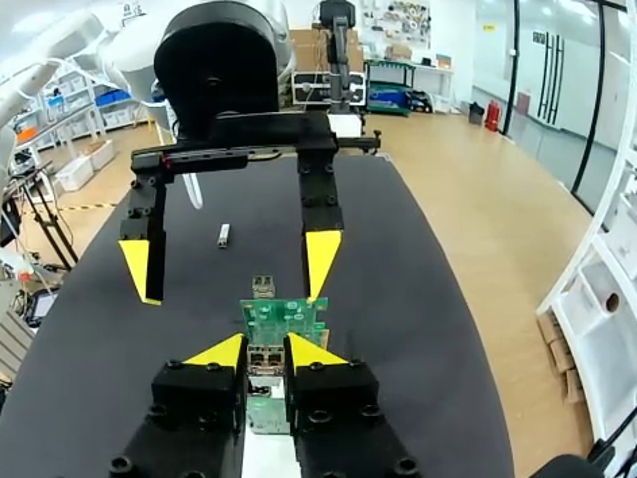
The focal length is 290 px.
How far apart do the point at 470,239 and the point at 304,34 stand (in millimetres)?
2972

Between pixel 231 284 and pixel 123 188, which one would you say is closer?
pixel 231 284

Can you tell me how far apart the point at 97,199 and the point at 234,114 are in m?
2.674

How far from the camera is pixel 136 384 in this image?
0.264 metres

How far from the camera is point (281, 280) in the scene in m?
0.410

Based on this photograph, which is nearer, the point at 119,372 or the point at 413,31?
the point at 119,372

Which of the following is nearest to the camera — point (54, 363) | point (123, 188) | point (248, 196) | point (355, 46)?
point (54, 363)

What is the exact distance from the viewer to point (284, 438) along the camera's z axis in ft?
0.765

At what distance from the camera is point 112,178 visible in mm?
2266

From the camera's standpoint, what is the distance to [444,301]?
37.5 cm

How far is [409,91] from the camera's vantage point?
3431mm

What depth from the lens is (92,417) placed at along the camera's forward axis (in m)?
0.212

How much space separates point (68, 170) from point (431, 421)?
11.337 ft

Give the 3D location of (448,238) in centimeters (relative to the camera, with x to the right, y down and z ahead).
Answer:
(79.1, -0.2, 160.2)

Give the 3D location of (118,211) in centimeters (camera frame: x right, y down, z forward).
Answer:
(-46.5, -6.5, 54.8)

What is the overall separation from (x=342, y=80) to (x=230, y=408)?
250.4cm

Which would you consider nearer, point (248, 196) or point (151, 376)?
point (151, 376)

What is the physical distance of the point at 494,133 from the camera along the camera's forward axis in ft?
10.616

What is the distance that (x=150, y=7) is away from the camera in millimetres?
2498

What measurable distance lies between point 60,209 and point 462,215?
343.4 cm

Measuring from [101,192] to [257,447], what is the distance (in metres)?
2.767

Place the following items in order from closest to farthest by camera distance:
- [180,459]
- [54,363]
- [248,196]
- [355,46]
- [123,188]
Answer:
[180,459] → [54,363] → [248,196] → [123,188] → [355,46]

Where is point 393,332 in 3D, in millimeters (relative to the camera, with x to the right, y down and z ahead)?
(98, 118, 342)
